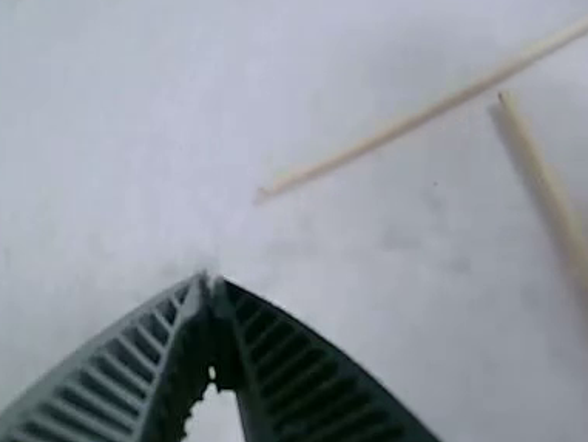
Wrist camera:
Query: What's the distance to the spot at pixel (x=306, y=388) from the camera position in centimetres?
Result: 10.4cm
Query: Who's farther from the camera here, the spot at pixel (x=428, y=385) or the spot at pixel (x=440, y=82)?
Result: the spot at pixel (x=440, y=82)
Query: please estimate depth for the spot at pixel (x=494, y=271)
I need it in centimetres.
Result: 20.9cm
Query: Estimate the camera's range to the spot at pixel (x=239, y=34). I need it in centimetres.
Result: 27.8cm
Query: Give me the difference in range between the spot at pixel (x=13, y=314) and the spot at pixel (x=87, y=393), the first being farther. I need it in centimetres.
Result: 12.8cm
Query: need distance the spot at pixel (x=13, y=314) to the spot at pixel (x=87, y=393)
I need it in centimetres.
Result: 14.3cm
